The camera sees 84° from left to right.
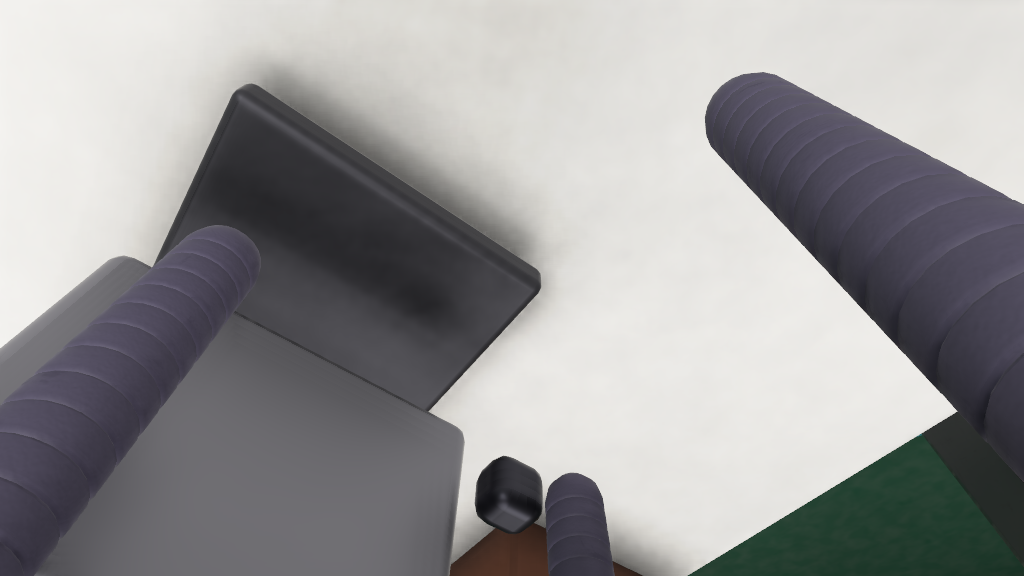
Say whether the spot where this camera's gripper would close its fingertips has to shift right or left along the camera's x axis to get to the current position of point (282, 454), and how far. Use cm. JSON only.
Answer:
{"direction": "left", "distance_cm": 6.3}

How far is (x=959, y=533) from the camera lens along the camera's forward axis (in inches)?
61.03

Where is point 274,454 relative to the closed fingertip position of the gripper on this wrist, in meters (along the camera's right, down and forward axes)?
(-0.065, 0.042, 0.016)

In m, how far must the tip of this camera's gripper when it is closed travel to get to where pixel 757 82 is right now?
0.072

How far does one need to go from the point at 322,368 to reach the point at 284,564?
0.214ft

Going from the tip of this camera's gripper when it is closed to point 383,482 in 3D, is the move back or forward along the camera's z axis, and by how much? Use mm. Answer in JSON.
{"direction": "forward", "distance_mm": 32}

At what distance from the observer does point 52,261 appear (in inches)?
10.11

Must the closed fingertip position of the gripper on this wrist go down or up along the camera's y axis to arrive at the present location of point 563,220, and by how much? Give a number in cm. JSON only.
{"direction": "up", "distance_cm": 3.2}

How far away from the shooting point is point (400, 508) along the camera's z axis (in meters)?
0.170

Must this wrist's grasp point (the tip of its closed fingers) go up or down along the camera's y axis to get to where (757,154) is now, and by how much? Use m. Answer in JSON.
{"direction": "up", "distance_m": 0.024}

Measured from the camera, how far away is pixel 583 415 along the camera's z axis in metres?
0.302

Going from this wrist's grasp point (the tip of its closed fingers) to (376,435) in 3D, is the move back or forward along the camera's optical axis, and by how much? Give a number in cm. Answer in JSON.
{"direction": "forward", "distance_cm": 4.3}

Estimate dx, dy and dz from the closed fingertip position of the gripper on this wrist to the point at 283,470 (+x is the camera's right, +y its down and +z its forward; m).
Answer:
(-0.062, 0.046, 0.014)

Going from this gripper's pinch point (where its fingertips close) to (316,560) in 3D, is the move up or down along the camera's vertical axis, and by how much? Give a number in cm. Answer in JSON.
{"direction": "down", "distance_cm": 6.5}

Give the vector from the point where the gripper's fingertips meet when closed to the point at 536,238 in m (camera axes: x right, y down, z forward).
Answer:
(0.011, -0.025, 0.105)

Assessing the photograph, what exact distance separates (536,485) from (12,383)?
139mm

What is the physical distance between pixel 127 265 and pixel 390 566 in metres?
0.117

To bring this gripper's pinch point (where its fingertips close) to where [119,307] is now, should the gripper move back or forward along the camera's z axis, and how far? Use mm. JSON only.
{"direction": "back", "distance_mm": 45}

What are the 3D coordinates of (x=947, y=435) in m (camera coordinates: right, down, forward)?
(0.599, 0.203, 0.787)

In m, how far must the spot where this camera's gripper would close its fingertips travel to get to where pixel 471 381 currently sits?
0.157
